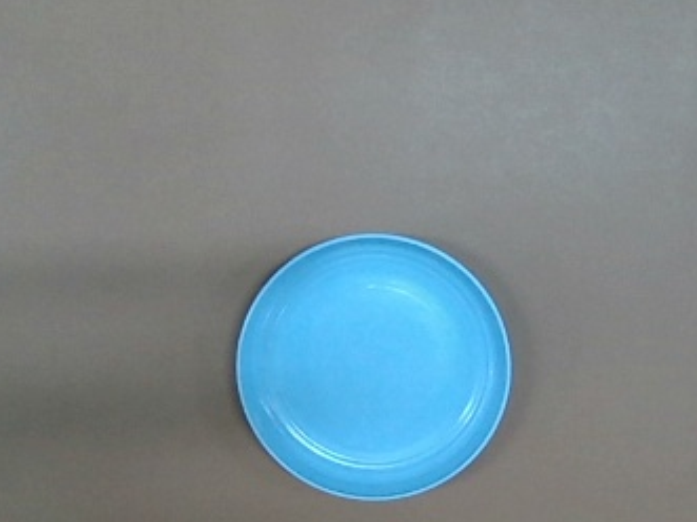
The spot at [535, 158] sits 58 cm from the camera.
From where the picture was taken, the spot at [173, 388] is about 61 cm away.
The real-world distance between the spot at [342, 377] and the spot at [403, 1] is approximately 27 cm.
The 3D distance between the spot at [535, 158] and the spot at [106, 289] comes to 33 cm.
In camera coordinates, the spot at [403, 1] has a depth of 57 cm.
